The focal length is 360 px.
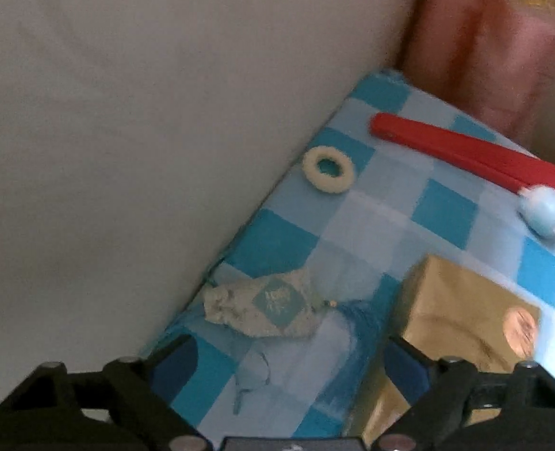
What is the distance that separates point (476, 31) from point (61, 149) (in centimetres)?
49.0

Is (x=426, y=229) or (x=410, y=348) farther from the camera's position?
(x=426, y=229)

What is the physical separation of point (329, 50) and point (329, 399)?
248mm

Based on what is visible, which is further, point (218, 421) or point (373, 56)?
point (373, 56)

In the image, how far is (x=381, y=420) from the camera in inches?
6.01

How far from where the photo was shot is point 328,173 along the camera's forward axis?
297mm

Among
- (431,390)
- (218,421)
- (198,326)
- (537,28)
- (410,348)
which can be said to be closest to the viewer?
(431,390)

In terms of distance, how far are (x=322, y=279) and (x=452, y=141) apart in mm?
191

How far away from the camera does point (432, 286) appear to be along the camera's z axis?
18.9 cm

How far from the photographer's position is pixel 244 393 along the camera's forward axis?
0.212 meters

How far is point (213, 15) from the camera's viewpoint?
12.0 centimetres

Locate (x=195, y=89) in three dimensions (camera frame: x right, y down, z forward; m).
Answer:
(-0.034, -0.057, 0.139)

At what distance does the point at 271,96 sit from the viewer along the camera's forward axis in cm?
20.4

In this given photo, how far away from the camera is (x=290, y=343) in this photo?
229mm

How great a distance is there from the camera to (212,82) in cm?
14.6

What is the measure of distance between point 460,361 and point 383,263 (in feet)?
0.570

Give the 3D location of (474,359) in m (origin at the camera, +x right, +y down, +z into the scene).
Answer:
(0.109, 0.073, 0.165)

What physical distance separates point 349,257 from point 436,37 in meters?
0.369

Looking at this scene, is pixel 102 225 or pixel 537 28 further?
pixel 537 28

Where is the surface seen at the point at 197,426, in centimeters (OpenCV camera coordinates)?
(-5.3, 12.9, 20.0)

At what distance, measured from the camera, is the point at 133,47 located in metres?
0.097

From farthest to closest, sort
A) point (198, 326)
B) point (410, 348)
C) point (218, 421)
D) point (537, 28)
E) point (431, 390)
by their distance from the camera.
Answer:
point (537, 28) > point (198, 326) > point (218, 421) > point (410, 348) > point (431, 390)
